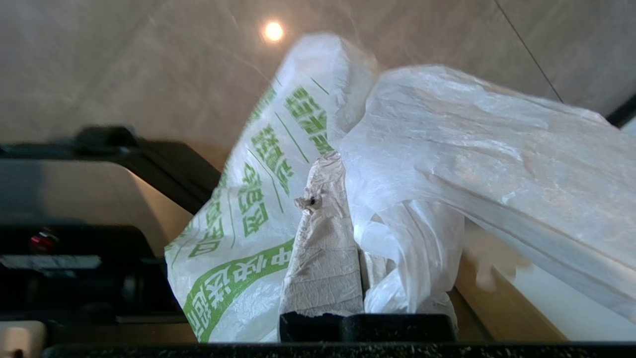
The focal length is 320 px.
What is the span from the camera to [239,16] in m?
0.59

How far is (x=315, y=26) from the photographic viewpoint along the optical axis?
23.99 inches

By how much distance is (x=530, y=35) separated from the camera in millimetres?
659

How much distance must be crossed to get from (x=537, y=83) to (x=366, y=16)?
1.350ft

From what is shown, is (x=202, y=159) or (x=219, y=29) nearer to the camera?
(x=219, y=29)

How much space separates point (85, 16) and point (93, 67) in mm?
87

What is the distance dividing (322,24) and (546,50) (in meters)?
0.48

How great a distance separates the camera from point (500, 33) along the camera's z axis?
0.65 metres

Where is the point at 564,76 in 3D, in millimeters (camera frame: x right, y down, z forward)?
(544, -230, 700)

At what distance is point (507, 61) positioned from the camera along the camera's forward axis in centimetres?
67.0

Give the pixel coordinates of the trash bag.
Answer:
[447,148]

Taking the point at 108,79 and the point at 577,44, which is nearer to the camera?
the point at 108,79

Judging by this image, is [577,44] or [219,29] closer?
[219,29]

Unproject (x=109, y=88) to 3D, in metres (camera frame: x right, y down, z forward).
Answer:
(-0.399, -0.176, 0.608)

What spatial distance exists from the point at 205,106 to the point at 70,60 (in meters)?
0.25

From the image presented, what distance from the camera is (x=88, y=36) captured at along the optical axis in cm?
57.8

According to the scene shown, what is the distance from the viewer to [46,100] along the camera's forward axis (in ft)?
1.98

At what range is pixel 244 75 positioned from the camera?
2.046 feet
